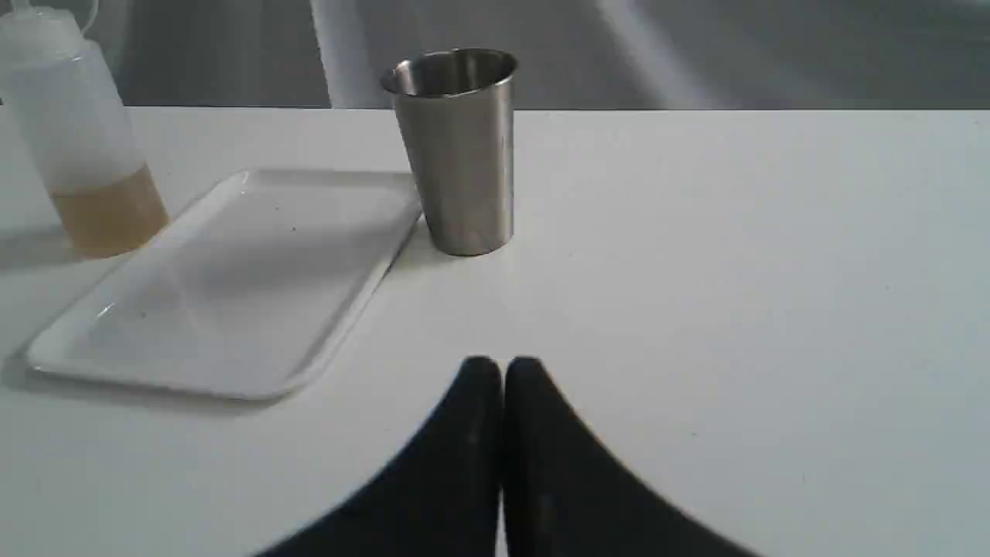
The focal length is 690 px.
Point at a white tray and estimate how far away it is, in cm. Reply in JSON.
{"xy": [225, 278], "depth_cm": 48.4}
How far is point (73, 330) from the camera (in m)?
0.44
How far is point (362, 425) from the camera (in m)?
0.36
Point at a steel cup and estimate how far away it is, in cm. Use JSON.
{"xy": [456, 151], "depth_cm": 43.8}
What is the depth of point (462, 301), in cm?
44.5
